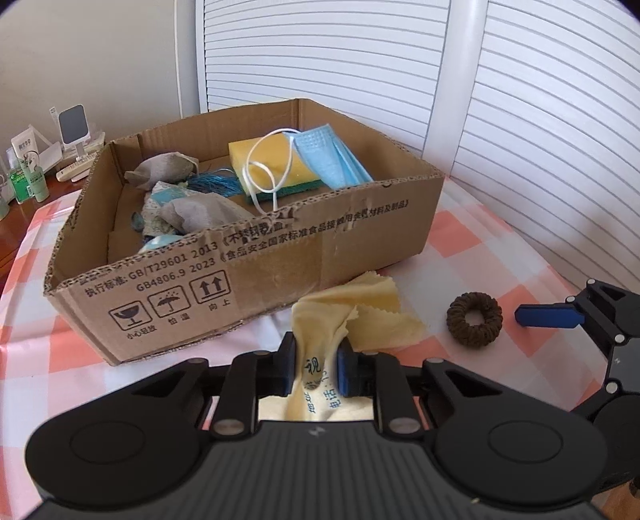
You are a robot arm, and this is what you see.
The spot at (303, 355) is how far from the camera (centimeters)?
The spot at (303, 355) sits about 14.0 centimeters away.
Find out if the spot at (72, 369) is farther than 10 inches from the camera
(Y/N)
N
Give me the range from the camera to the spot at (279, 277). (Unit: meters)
Its depth is about 0.171 meters.
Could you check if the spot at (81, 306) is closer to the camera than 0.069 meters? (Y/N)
N
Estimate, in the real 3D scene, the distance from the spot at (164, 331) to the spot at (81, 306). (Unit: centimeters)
5.3 centimeters or so.
